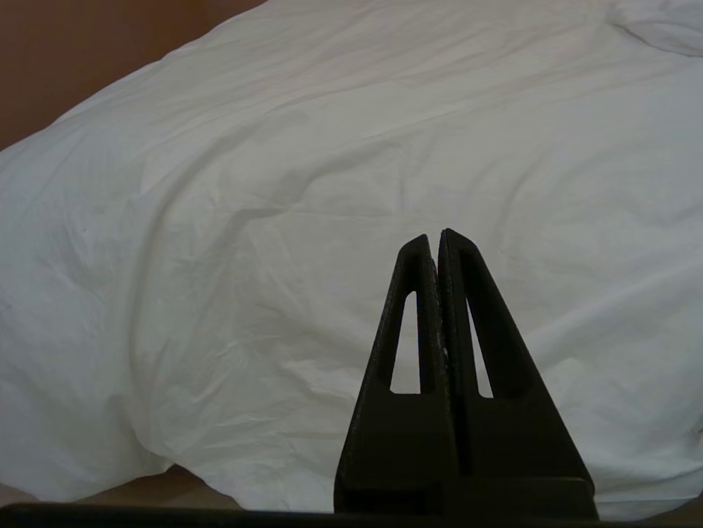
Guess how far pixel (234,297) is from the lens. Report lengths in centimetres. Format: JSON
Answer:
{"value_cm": 50.6}
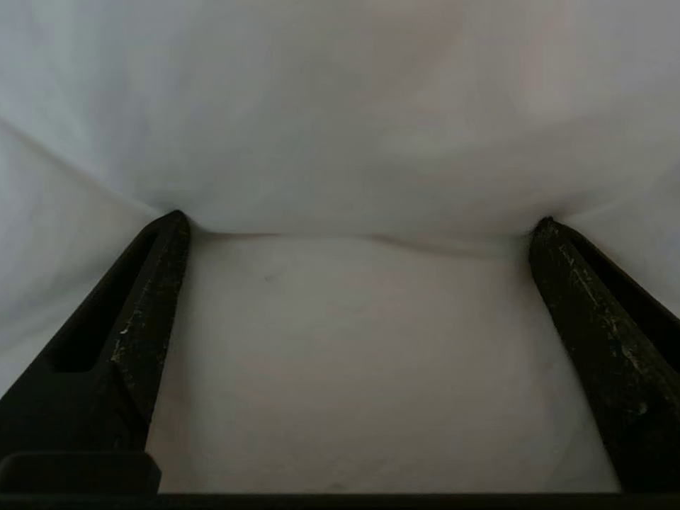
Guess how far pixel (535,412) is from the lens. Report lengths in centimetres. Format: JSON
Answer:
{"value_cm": 11.0}
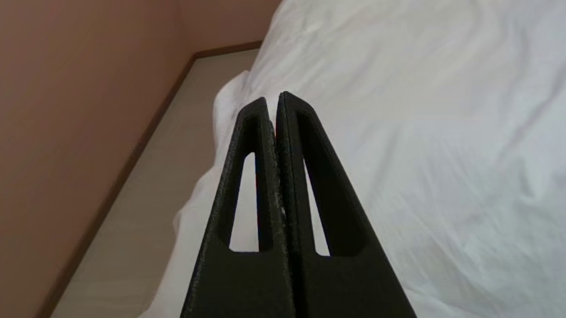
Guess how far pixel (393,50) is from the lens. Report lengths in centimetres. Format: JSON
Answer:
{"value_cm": 70.3}
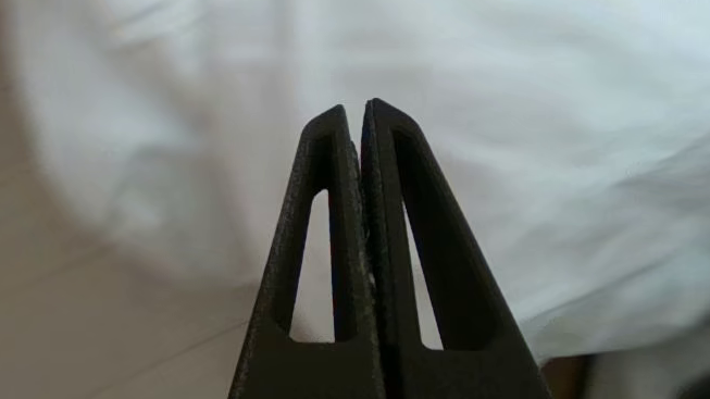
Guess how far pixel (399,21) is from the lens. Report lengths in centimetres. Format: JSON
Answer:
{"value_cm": 30.9}
